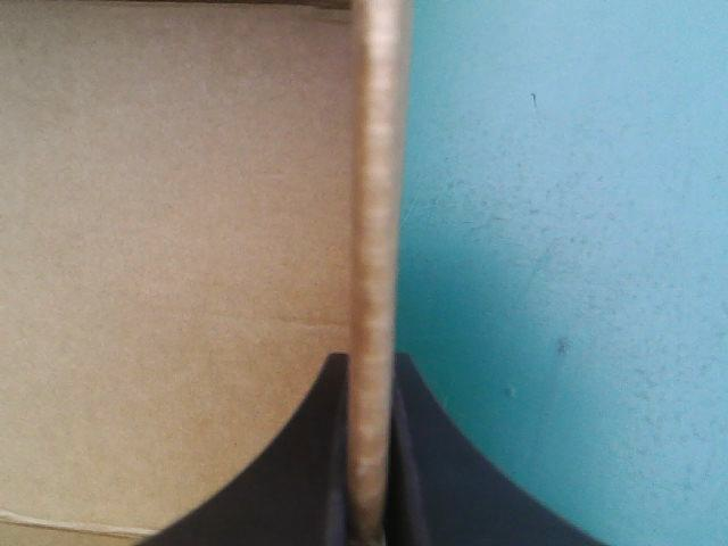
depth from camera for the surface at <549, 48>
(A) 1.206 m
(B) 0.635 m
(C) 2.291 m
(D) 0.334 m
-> D
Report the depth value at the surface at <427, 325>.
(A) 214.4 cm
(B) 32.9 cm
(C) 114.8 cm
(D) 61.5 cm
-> B
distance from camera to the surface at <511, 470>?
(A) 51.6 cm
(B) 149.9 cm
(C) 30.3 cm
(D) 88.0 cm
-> C
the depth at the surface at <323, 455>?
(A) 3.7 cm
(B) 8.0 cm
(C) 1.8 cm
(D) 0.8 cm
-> B
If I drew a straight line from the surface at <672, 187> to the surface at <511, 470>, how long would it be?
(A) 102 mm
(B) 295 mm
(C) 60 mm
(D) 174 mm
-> D
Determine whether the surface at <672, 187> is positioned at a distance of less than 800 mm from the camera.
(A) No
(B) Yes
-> B
